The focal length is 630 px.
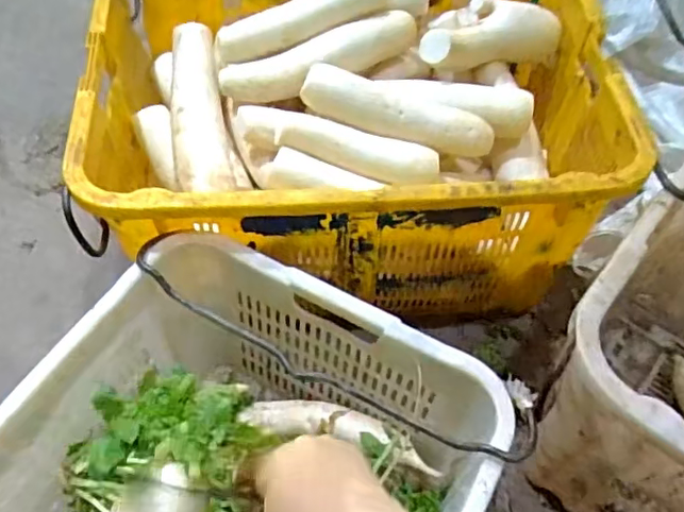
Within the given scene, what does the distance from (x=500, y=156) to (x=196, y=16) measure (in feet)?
1.62

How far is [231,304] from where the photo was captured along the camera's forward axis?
0.76 m

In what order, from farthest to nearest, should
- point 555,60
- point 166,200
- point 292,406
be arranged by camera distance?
point 555,60, point 292,406, point 166,200

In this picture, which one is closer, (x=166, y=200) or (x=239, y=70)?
(x=166, y=200)

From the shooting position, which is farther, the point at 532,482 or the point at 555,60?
the point at 555,60

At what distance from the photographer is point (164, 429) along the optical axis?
1.266ft

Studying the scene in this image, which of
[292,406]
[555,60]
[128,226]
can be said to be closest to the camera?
[128,226]

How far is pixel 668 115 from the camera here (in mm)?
1121

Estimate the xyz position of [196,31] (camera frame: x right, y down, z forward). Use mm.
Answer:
(-202, -312, 867)

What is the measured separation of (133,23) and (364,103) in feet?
1.33

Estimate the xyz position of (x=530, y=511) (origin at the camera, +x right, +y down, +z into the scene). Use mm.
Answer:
(244, 332, 835)

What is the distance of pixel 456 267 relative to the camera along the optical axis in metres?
0.82

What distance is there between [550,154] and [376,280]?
0.34 m

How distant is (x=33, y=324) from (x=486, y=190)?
0.70m

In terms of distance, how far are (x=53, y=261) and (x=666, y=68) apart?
1.12 m

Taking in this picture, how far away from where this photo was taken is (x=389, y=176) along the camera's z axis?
78.6 cm

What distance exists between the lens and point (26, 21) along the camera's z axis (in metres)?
1.34

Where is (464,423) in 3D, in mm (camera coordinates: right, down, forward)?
(125, 172, 658)

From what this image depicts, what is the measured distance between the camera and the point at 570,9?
2.894 feet

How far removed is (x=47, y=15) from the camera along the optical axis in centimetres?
134.0

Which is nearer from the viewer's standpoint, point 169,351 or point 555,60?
point 169,351

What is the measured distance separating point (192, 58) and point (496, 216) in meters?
0.47

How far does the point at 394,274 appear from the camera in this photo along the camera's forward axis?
820 millimetres
